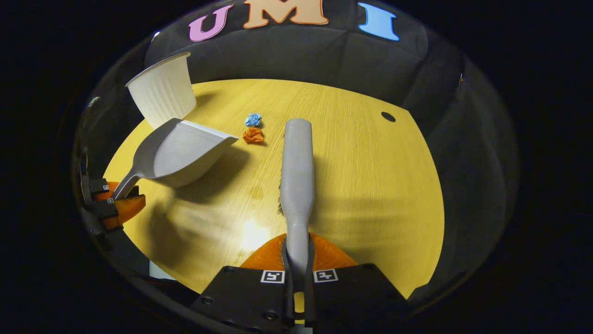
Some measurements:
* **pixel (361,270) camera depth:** 6.2 cm
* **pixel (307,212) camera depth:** 12.0 cm
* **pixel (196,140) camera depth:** 25.1 cm
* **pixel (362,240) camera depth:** 20.2 cm
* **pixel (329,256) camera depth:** 9.0 cm
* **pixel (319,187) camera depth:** 25.0 cm
